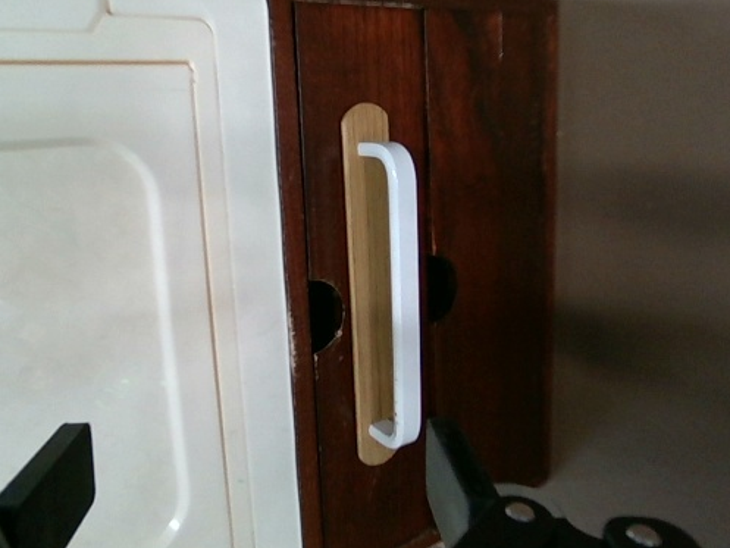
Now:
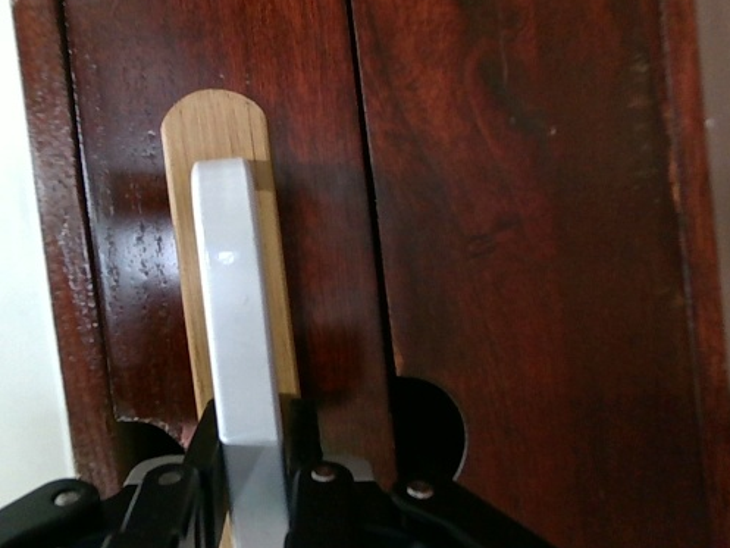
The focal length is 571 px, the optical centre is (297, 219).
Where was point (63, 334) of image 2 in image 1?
[289, 233]
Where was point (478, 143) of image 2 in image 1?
[472, 137]
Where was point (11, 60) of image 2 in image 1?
[264, 76]
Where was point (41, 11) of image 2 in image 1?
[287, 50]
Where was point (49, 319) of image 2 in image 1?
[274, 227]
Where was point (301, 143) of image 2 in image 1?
[401, 133]
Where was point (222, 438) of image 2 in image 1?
[393, 279]
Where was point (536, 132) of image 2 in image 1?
[495, 134]
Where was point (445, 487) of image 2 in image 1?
on the gripper
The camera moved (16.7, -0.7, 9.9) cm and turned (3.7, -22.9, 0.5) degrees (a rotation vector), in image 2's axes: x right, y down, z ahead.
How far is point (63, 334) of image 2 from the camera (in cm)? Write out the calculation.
Same point in image 1: (289, 233)
Lens distortion: small
With the camera's turn undone = (289, 233) rotated by (-3.7, 22.9, -0.5) degrees = (530, 272)
Shift in x = 530 − 63 = 467 px
Pixels from centre = 530 − 297 = 233 px
Depth = (focal length × move right − pixels from centre × move ahead) ÷ shift = (571 × 16.7 − 233 × 9.9) ÷ 467 = (9535.7 − 2306.7) ÷ 467 = 7229 ÷ 467 = 15.5 cm
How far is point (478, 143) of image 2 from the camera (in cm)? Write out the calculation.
Same point in image 1: (472, 137)
Lens distortion: small
With the camera's turn undone = (472, 137) rotated by (-3.7, 22.9, -0.5) degrees = (771, 156)
Shift in x = 771 − 478 = 293 px
Pixels from centre = 771 − 297 = 474 px
Depth = (focal length × move right − pixels from centre × move ahead) ÷ shift = (571 × 16.7 − 474 × 9.9) ÷ 293 = (9535.7 − 4692.6) ÷ 293 = 4843.1 ÷ 293 = 16.5 cm
